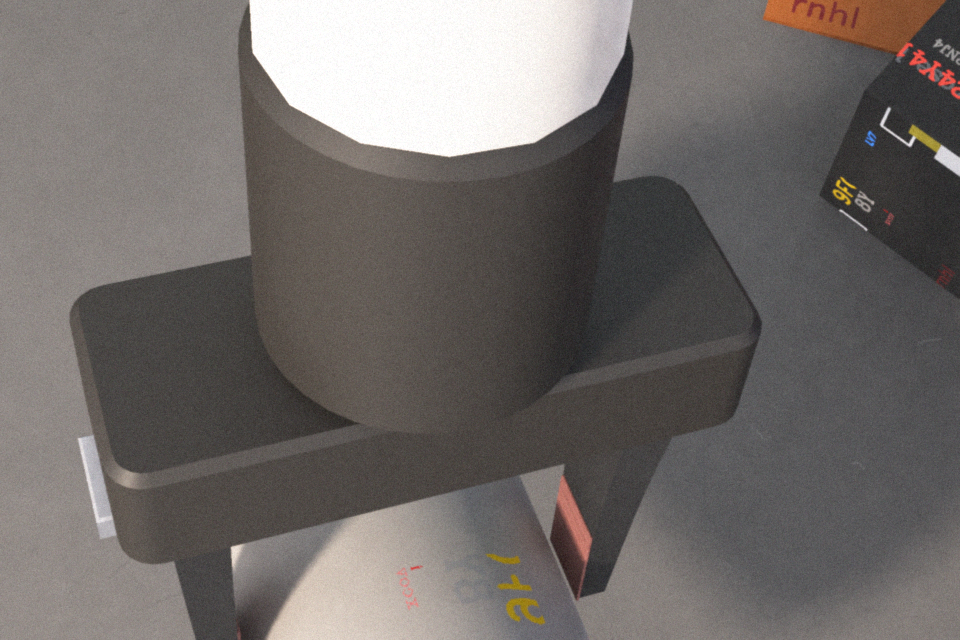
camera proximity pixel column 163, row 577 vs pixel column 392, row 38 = Pixel column 392, row 38.
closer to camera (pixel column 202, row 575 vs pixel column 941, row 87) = Pixel column 202, row 575.
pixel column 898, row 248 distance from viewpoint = 52.3cm.
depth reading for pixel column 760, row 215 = 53.4cm.
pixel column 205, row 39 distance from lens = 56.1cm.
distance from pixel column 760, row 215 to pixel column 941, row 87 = 8.6cm.
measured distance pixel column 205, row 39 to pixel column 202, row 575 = 31.3cm.
